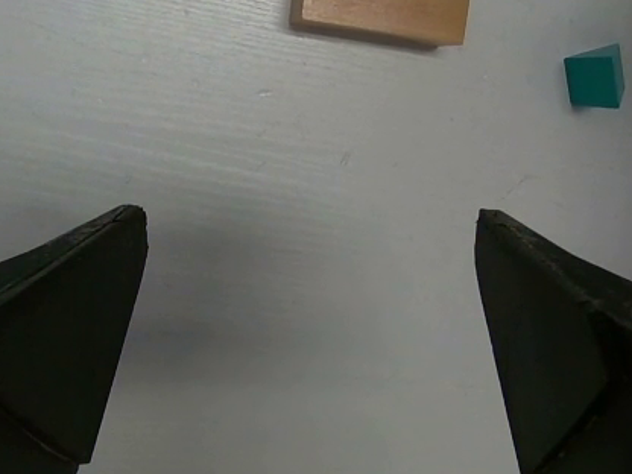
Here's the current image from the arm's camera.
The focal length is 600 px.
Operator: Suppose this photo were printed on window glass so it reads correctly from indoors. Seen from indoors, is the teal wedge located at (594, 76) to the left or right of the long tan block located at (380, 5)?
Robot: Right
Operator: In the image, which direction should the long tan block located at (380, 5) be nudged to increase its distance from the teal wedge located at (594, 76), left or right?
Robot: Left
